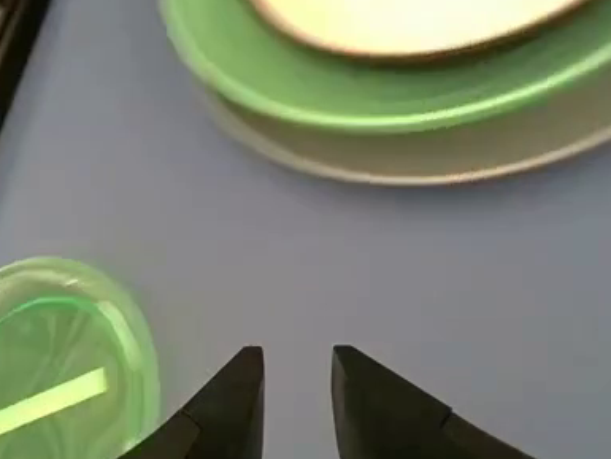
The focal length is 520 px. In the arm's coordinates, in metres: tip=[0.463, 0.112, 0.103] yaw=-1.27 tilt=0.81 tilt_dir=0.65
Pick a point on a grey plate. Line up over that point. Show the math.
Grey plate: pixel (519, 142)
Where the gripper would land: (368, 425)
Error right in the picture ≈ 0.072 m
Error up in the picture ≈ 0.101 m
Picture right, in the arm's axes = (cos(yaw), sin(yaw)) = (cos(-1.27), sin(-1.27)) = (0.296, -0.955)
Picture up, in the arm's axes = (-sin(yaw), cos(yaw)) = (0.955, 0.296)
Move = error right × picture right + error up × picture up = 0.072 × (0.296, -0.955) + 0.101 × (0.955, 0.296) = (0.118, -0.039) m
New position = tip + move = (0.463, 0.112) + (0.118, -0.039) = (0.581, 0.073) m
Distance to move = √(0.118² + (-0.039)²) = 0.124 m
Lined up already (within 0.02 m)? 0.124 ≥ 0.02, so no
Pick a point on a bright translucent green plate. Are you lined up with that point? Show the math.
Bright translucent green plate: pixel (29, 393)
Where the gripper would land: (368, 425)
Error right in the picture ≈ -0.171 m
Error up in the picture ≈ 0.024 m
Picture right, in the arm's axes = (cos(yaw), sin(yaw)) = (cos(-1.27), sin(-1.27)) = (0.296, -0.955)
Picture up, in the arm's axes = (-sin(yaw), cos(yaw)) = (0.955, 0.296)
Move = error right × picture right + error up × picture up = -0.171 × (0.296, -0.955) + 0.024 × (0.955, 0.296) = (-0.028, 0.170) m
New position = tip + move = (0.463, 0.112) + (-0.028, 0.170) = (0.435, 0.282) m
Distance to move = √((-0.028)² + 0.170²) = 0.172 m
Lined up (within 0.02 m)? 0.172 ≥ 0.02, so no
